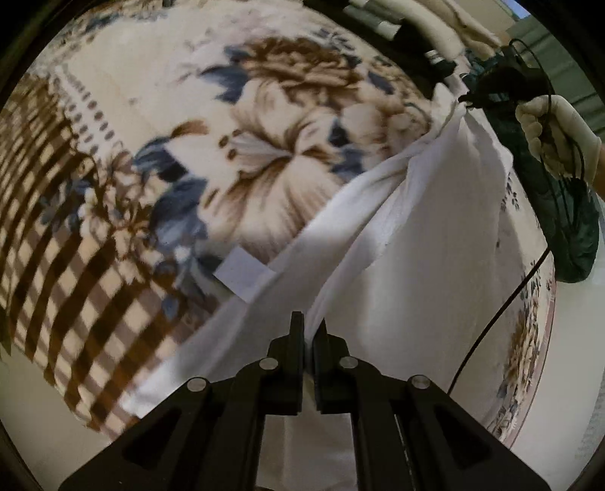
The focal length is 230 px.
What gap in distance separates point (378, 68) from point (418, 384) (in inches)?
15.07

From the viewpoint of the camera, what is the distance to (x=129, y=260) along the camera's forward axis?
11.9cm

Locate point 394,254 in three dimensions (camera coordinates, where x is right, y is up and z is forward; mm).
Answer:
(77, 1, 187)

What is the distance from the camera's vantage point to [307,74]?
19.5 cm

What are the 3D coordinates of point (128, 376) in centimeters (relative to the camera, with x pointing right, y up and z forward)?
(-11.8, -8.1, 10.6)

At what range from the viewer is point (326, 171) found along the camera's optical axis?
0.182m

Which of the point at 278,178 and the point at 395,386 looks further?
the point at 278,178

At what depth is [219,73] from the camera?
0.159 m

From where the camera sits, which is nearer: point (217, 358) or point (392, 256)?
point (217, 358)

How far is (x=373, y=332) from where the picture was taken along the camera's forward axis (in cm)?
16.9

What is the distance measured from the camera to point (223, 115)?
0.156m

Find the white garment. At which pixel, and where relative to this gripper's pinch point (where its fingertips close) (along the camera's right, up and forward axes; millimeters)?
[427,211], offset (127, 81, 81)

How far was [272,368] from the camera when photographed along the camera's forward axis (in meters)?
0.074

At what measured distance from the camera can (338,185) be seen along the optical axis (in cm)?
18.4

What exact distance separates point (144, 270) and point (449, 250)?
0.272 m

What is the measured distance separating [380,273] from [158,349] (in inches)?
6.84

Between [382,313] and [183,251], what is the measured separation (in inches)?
6.06
